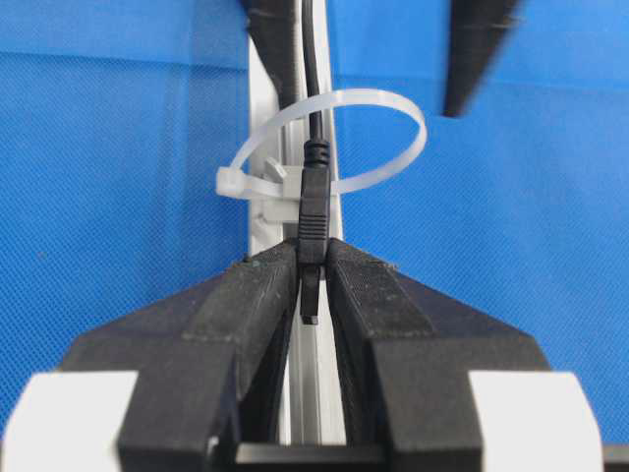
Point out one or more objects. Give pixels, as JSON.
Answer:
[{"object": "black wire", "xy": [313, 88]}]

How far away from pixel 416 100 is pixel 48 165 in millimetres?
148

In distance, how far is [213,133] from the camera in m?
0.24

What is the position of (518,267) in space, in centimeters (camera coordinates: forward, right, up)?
(23.0, 7.9, -1.3)

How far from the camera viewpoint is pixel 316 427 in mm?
186

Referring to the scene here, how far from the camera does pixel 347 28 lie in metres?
0.28

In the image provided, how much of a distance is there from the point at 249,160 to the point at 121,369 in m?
0.15

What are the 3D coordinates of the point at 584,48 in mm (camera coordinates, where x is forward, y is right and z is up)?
(287, 130, 85)

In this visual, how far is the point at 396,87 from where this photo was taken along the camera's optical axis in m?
0.26

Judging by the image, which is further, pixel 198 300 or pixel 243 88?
pixel 243 88

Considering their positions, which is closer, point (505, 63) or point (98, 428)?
point (98, 428)

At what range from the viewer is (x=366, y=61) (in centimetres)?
26.9

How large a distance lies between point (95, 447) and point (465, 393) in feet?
0.12

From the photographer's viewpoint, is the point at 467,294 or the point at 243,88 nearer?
the point at 467,294

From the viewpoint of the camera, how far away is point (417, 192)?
241 mm

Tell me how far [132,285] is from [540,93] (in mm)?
189

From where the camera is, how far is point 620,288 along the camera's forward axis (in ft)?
0.76

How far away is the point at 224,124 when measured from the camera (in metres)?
0.25
